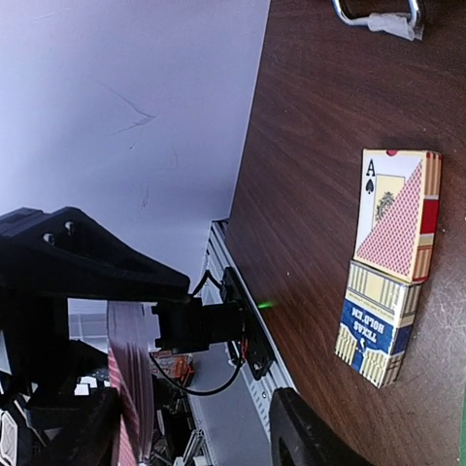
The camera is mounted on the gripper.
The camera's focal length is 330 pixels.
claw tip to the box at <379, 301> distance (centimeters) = 19.3
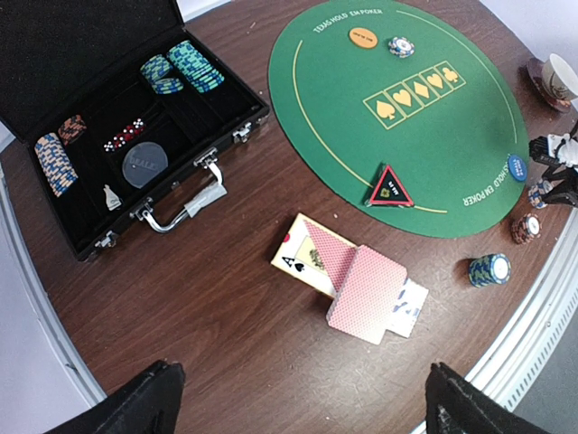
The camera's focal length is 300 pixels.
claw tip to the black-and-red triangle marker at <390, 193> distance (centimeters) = 31.5
